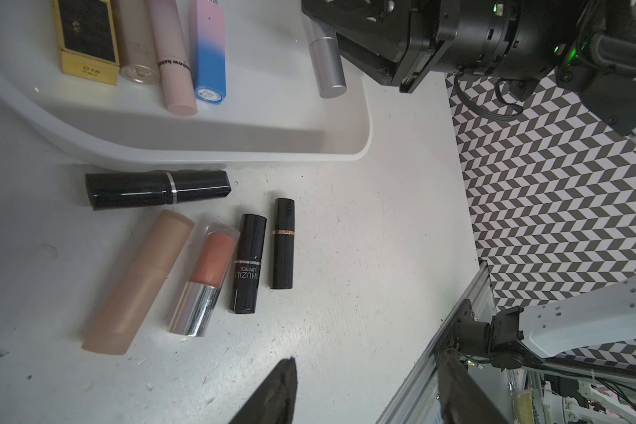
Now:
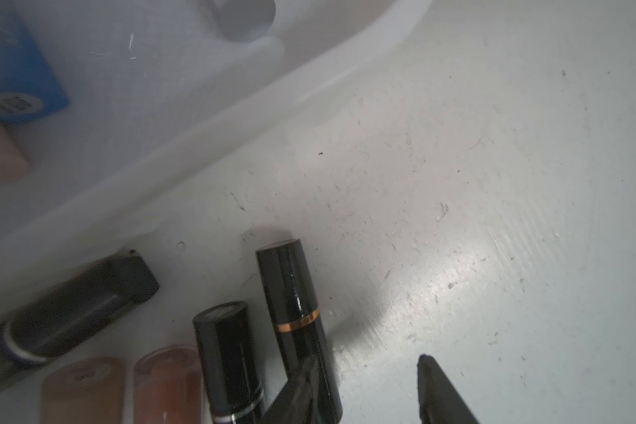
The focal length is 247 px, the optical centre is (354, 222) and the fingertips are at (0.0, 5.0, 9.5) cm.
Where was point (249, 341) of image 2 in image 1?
[263, 233]
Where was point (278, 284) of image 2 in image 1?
[285, 213]
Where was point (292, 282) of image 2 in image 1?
[290, 215]
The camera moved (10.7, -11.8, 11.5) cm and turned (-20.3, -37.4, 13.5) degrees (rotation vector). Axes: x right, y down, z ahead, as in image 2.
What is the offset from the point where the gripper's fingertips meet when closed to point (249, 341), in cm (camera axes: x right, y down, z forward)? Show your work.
Match in image 1: (263, 233)
Lens distortion: small
Without the rotation = (263, 233) rotated by (20.3, 37.4, -13.5) degrees = (424, 143)
Disparity in y = 143 - 341 = -198 px
Pixels from centre = 143 - 222 = -79 px
Depth = (focal length · move down - pixels from centre · move ahead) / disparity = (247 · (-11.8) - (-79) · 11.5) / (-198) = (-2914.6 - (-908.5)) / (-198) = -2006.1 / (-198) = 10.1 cm
Right of the camera ≈ -4.4 cm
Down from the camera ≈ 4.6 cm
Offset = (right, down, depth) - fingertips = (-4.4, 4.6, 10.1) - (0.0, 5.0, 9.5) = (-4.4, -0.4, 0.6) cm
Between the fingers? maybe
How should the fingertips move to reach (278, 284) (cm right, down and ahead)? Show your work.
Match in image 1: (285, 213)
Lens distortion: small
Without the rotation = (285, 213) rotated by (20.3, 37.4, -13.5) degrees = (442, 114)
Disparity in y = 114 - 284 = -170 px
Pixels from centre = 114 - 222 = -108 px
Depth = (focal length · move down - pixels from centre · move ahead) / disparity = (247 · (-11.8) - (-108) · 11.5) / (-170) = (-2914.6 - (-1242)) / (-170) = -1672.6 / (-170) = 9.8 cm
Right of the camera ≈ -3.0 cm
Down from the camera ≈ 2.3 cm
Offset = (right, down, depth) - fingertips = (-3.0, 2.3, 9.8) - (0.0, 5.0, 9.5) = (-3.0, -2.7, 0.3) cm
Between the fingers? no
